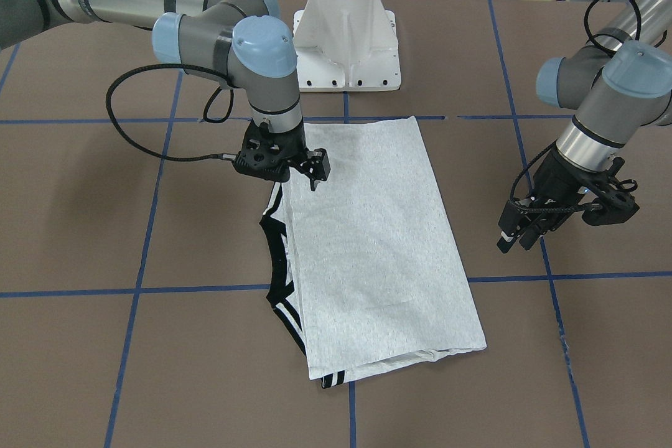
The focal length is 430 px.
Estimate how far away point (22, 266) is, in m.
0.820
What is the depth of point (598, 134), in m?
0.534
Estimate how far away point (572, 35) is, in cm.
114.0
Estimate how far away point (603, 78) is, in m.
0.523
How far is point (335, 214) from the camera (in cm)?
88.6
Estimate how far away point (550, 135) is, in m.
1.009
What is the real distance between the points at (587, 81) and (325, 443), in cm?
70.5
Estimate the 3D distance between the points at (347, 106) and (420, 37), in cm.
30.1
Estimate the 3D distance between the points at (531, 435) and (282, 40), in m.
0.731
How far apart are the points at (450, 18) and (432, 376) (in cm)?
90.9
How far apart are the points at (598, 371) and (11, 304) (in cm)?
108.1
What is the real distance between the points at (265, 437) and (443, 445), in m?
0.299
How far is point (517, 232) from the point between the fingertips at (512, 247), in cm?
6.2
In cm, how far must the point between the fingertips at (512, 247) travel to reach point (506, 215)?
9.4
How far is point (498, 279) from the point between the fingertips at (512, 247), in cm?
16.2
